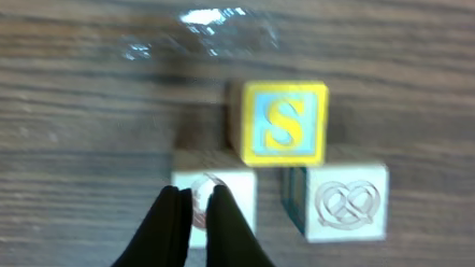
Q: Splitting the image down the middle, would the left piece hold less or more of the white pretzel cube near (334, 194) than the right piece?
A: less
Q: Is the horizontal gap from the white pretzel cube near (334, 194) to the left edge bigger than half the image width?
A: yes
